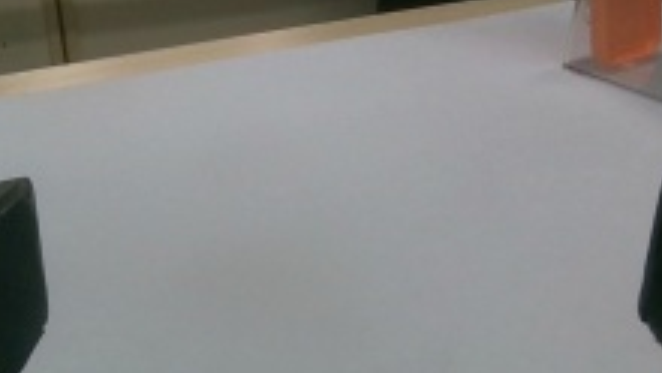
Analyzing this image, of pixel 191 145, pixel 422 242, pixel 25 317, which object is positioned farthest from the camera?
pixel 191 145

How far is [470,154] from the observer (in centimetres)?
35.8

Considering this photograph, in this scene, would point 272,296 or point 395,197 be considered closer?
point 272,296

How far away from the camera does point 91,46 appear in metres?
1.491

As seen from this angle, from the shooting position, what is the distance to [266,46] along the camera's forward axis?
557mm

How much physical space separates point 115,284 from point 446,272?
0.131m

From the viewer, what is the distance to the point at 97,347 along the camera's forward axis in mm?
220

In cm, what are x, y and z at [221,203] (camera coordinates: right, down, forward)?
(-5.1, 0.8, 30.1)

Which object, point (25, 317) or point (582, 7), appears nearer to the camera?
point (25, 317)

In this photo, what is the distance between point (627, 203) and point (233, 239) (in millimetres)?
190

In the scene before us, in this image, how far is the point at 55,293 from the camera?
0.790ft

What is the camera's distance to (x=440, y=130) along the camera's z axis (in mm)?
382

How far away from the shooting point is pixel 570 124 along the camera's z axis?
398 millimetres

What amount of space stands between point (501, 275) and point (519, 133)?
0.137m

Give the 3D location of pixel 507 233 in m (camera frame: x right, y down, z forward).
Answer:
(0.077, 0.020, 0.297)

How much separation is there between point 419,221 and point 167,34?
143.0 cm

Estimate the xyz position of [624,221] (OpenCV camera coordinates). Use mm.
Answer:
(134, 16, 311)

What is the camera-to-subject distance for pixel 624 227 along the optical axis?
0.307 metres

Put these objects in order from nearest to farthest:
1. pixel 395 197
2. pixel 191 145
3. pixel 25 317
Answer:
pixel 25 317, pixel 395 197, pixel 191 145

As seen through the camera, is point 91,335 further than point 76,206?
No

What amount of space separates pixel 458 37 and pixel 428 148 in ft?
0.636

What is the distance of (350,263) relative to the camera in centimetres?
27.0

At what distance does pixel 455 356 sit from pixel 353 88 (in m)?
0.233
